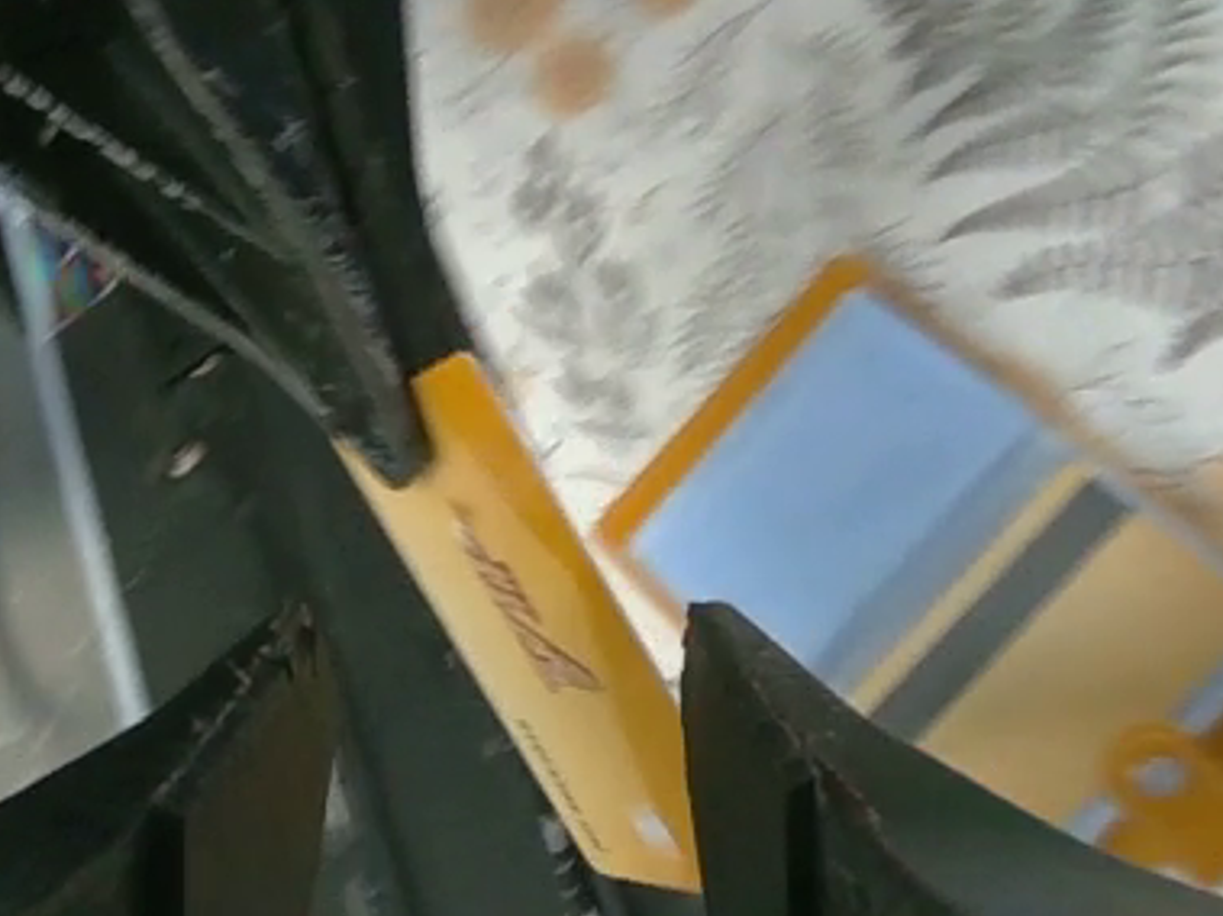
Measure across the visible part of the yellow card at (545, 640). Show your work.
Real size ≈ 7.7 cm
Edge pixels: (426, 438), (693, 891)
Size in the image = sqrt((693 - 426)^2 + (891 - 438)^2) = 526 px
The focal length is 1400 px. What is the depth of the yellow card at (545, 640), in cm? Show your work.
Distance = focal length * real size / size in the image = 1400 * 7.7 / 526 = 20.5 cm
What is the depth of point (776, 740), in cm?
10.2
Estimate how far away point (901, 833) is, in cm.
8.3
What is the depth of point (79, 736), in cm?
45.9
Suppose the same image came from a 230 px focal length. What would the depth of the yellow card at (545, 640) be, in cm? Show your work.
Distance = focal length * real size / size in the image = 230 * 7.7 / 526 = 3.4 cm
